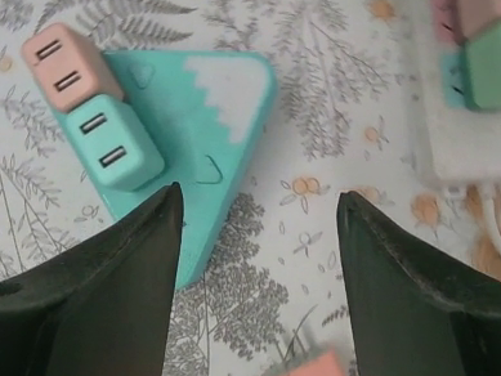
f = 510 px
Would it be false to say the triangular socket is to the left of the teal plug at (113, 148) from the camera's view?
Yes
Which direction, left or right, would the teal plug at (113, 148) need to go to end up on the other side of the triangular socket as seen by the camera?
Right
If this photo were rotated 180 degrees, which would then sit nearer the top edge, the pink plug at (67, 65) or the teal plug at (113, 148)?
The teal plug
Suppose a hand presses on the camera-view left side of the pink plug at (67, 65) and shoves it sideways; will the pink plug at (67, 65) go toward the gripper or away from the gripper?
Toward the gripper
